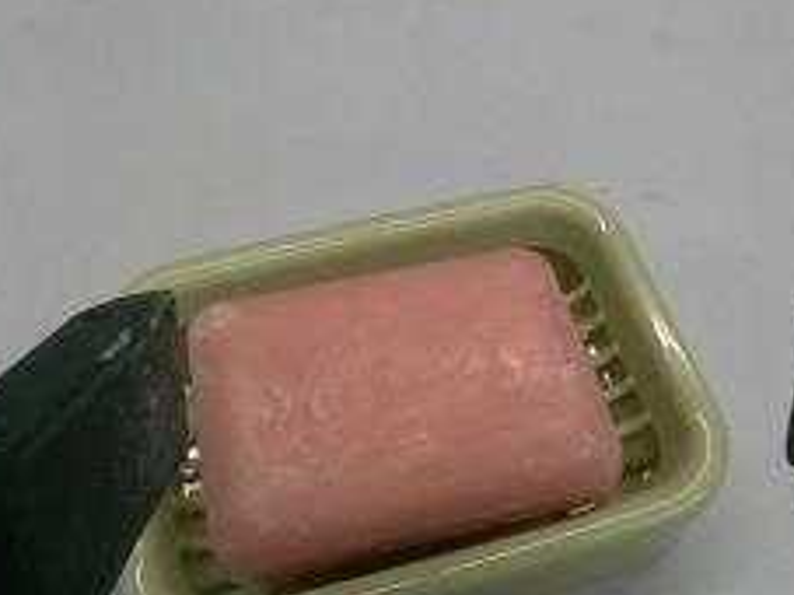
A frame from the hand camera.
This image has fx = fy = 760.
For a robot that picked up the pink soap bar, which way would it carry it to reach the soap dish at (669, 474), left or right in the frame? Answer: Right
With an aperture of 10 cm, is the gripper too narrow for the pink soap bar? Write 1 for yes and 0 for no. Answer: 0
